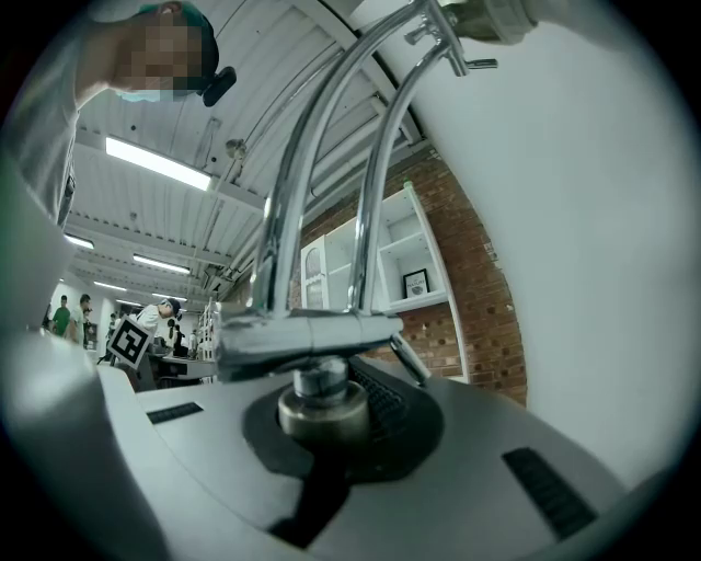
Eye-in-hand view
Operator: What's the distance to pixel column 329, row 296 from the camera position, in cm? Answer in a sentence.
Robot: I'd say 107.8 cm.
Operator: What margin of depth does pixel column 252, row 250 have over pixel column 492, row 366, in cm? Tell me briefly.
Robot: Something like 175.8 cm.
Operator: is pixel column 420, row 150 further away than 300 cm from cam
Return a boolean.
Robot: false
Operator: Estimate the distance from the camera to pixel column 489, row 348. Measure in cm. Tell me briefly.
Robot: Maybe 70.5 cm.
